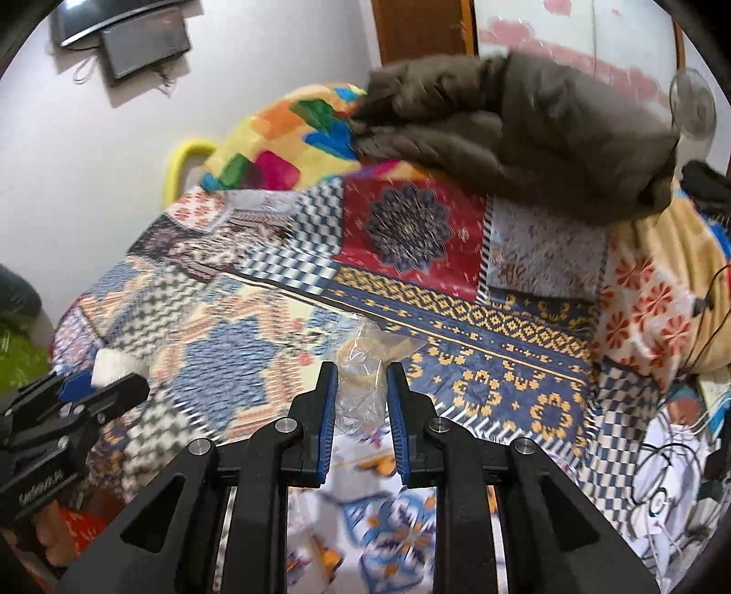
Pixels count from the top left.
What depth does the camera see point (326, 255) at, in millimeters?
410
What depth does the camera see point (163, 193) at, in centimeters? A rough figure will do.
98
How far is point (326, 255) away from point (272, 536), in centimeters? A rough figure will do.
39
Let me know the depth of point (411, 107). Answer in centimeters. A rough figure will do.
32
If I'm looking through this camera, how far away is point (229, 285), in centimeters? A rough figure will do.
35
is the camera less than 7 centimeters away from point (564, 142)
No.
